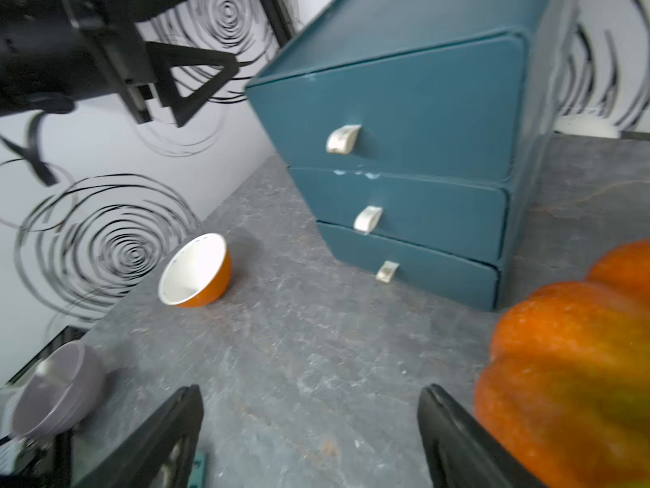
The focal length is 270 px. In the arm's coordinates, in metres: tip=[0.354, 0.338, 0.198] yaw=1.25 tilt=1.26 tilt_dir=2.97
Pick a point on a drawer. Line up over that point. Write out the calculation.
Drawer: at (446, 216)
Where the gripper would land: (408, 469)
Error right in the image ≈ 0.077 m
Error up in the image ≈ 0.119 m
Image right, in the arm's axes = (cos(yaw), sin(yaw)) = (cos(1.25), sin(1.25)) = (0.315, 0.949)
Image up, in the arm's axes = (-sin(yaw), cos(yaw)) = (-0.949, 0.315)
Move = error right * image right + error up * image up = 0.077 * (0.315, 0.949) + 0.119 * (-0.949, 0.315) = (-0.089, 0.111) m
New position = tip + move = (0.354, 0.338) + (-0.089, 0.111) = (0.265, 0.449) m
Length of the move = sqrt((-0.089)^2 + 0.111^2) = 0.142 m
Already lined up (within 0.02 m)? 0.142 >= 0.02, so no
